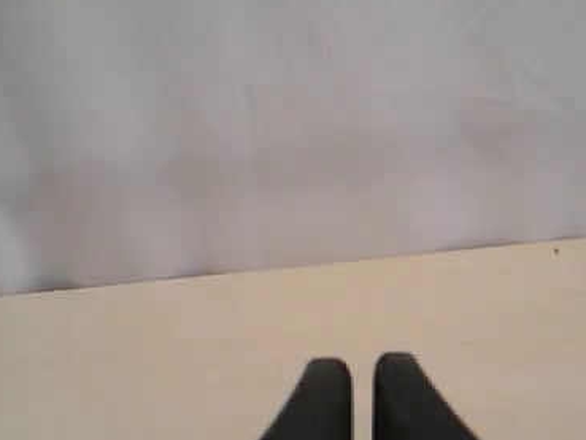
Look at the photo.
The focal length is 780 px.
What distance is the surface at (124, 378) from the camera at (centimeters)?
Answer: 59.6
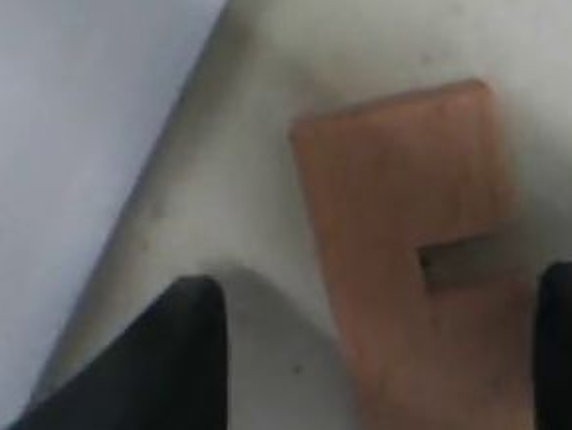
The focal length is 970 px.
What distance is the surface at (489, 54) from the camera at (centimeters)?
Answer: 12.0
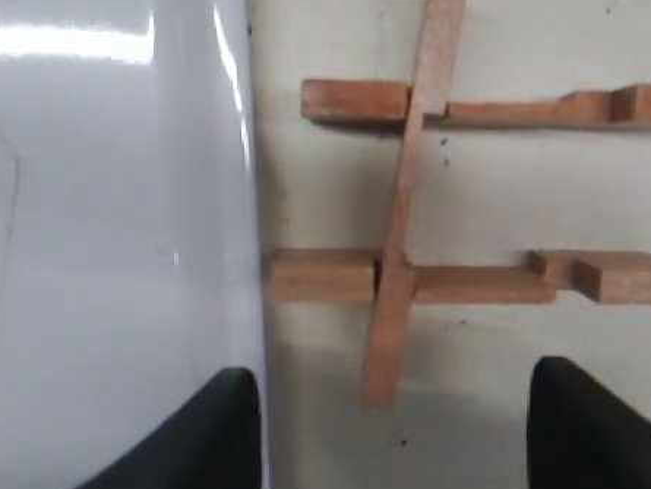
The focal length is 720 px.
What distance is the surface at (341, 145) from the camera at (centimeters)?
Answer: 14.7
